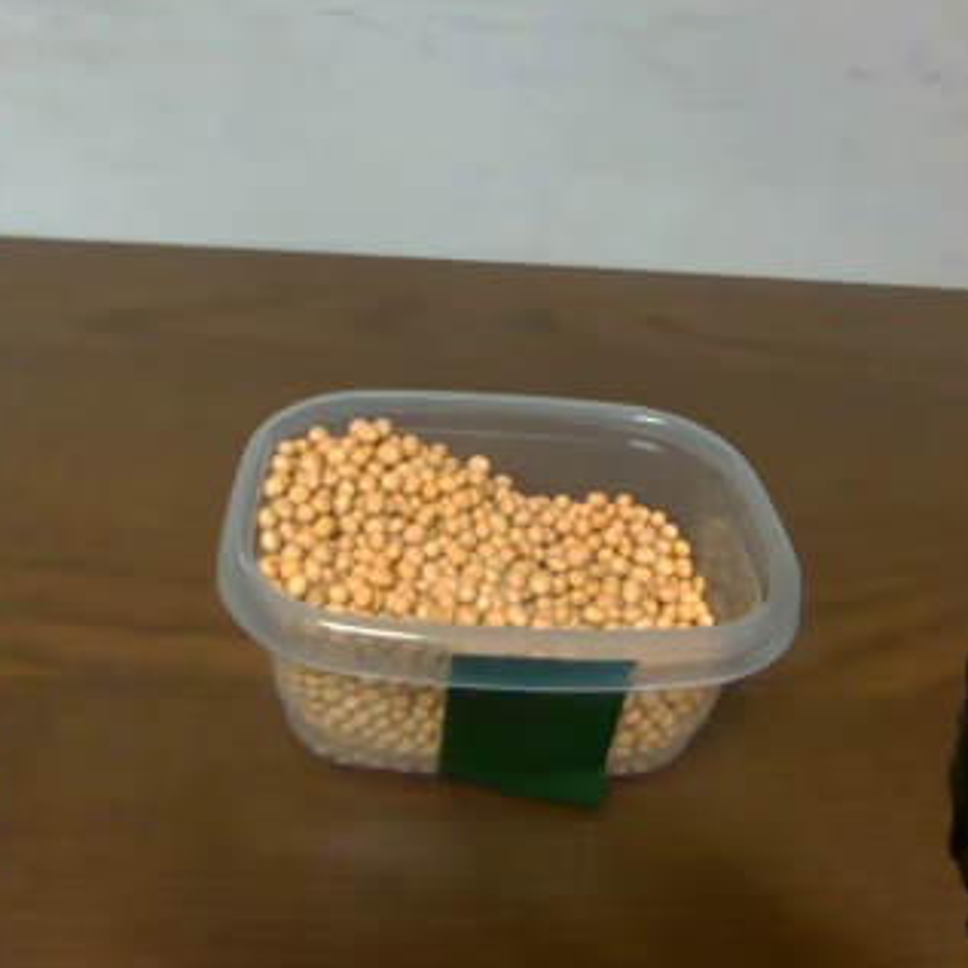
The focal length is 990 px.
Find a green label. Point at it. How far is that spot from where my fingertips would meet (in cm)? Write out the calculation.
Where the fingertips would meet: pixel (440, 777), depth: about 9.5 cm
Green label: pixel (542, 725), depth: about 26.7 cm
Ahead = object depth - fingertip depth = 26.7 - 9.5 = 17.2 cm
Right of the fingertips: about 2.7 cm
Down from the fingertips: about 4.9 cm
Total distance = sqrt(ahead^2 + right^2 + down^2) = sqrt(17.2^2 + 2.7^2 + 4.9^2) = 18.1 cm
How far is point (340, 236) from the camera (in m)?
0.612
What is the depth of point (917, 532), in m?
0.418
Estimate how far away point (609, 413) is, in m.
0.336
